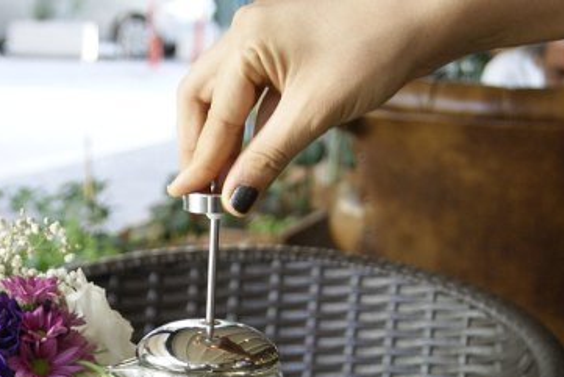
How far away does the bouquet of flowers sit from the point where this was shot, in feet?
4 ft
Straight-line distance, the surface at column 486, row 2 to the metal lid of french press at pixel column 208, row 330, in feet?
1 ft
Checking: how far is the metal lid of french press at pixel column 208, row 330 from my camera right now, in feet?
4 ft
Does the gap between the lens and the surface at column 180, row 346 exceed 3 ft? Answer yes or no.
yes
Depth of the surface at column 486, row 2 from the viewer, in feet?
4 ft
depth from camera for the surface at column 285, row 21
I need it in feet.
4 ft
